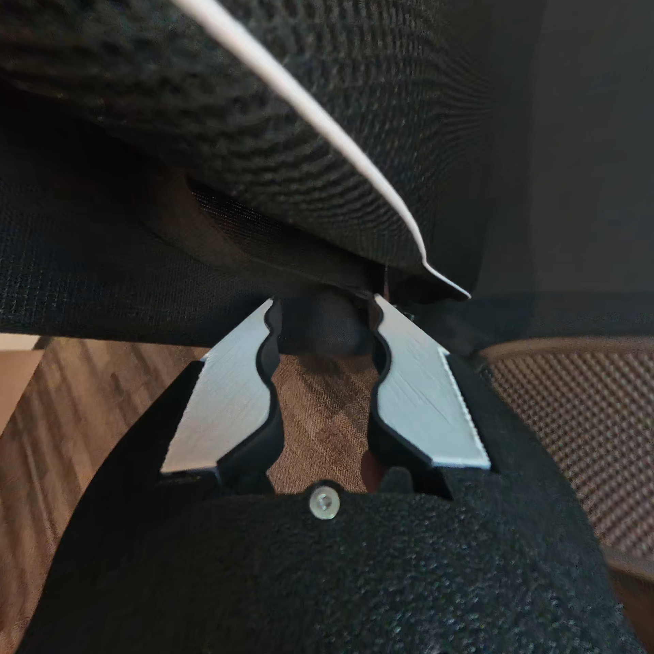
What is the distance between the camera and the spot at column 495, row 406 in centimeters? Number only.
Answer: 7.6
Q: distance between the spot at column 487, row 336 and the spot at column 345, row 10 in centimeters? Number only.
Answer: 30.5
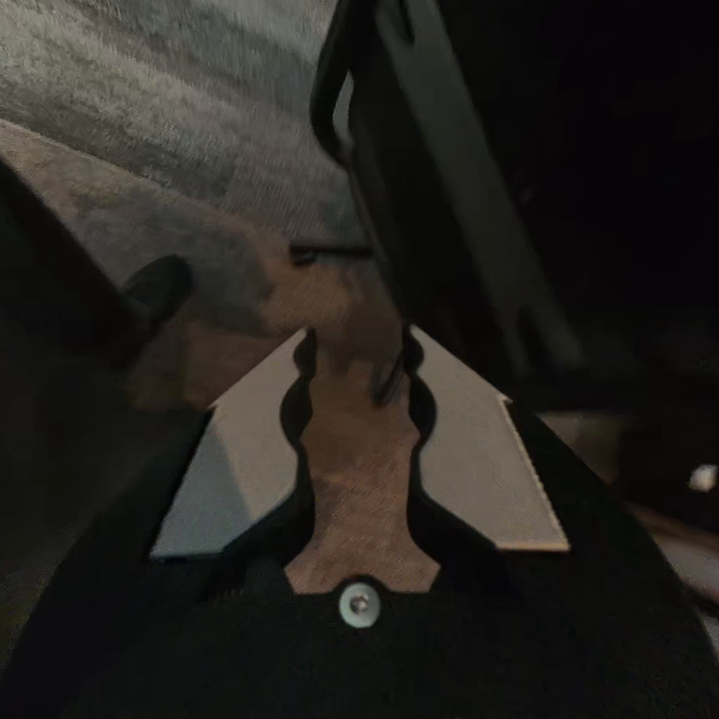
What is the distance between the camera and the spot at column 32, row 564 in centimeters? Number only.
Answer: 24.4
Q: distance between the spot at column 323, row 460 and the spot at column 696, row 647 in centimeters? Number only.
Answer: 86.2
